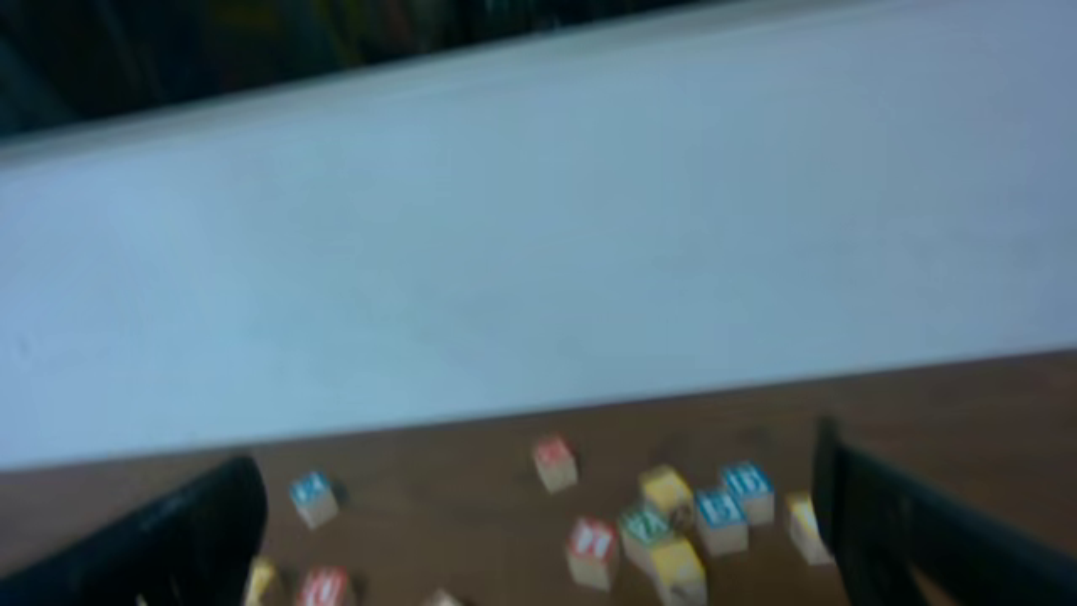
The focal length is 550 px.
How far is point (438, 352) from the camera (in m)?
0.604
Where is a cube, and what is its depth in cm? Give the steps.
Position in the image: (593, 552)
Opposite edges: (566, 546), (618, 559)
Span in the image = √((618 − 566)² + (559 − 546)²) = 54 px
Real span ≈ 4.1 cm
Distance from the camera = focal length × real span / span in the image = 550 × 4.1 / 54 = 41.8 cm
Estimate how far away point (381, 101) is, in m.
0.498
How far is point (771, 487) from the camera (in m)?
0.432
